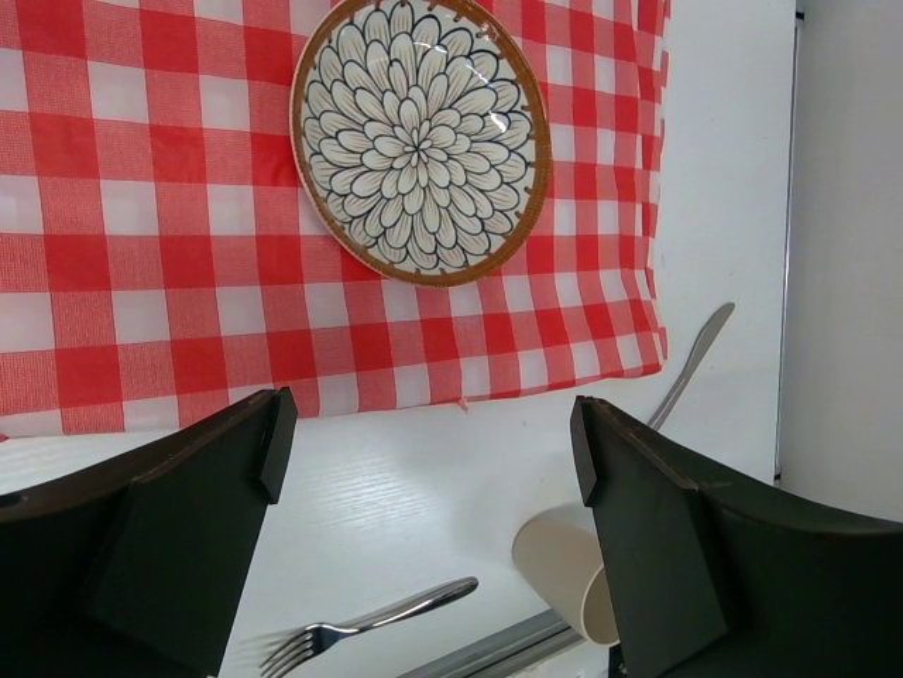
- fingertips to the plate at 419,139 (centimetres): 30.8
